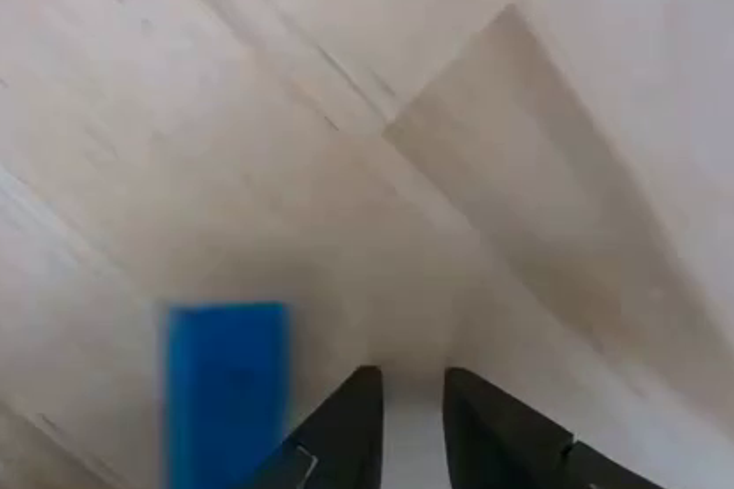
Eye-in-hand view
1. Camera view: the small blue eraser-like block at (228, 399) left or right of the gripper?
left
